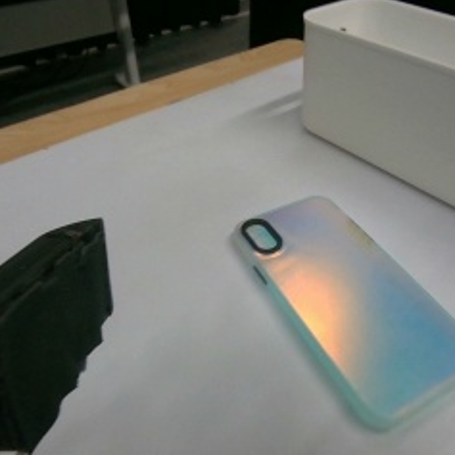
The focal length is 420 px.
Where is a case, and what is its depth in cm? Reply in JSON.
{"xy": [354, 306], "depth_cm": 23.4}
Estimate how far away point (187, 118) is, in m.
0.39
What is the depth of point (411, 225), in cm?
28.6
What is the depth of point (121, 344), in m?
0.21
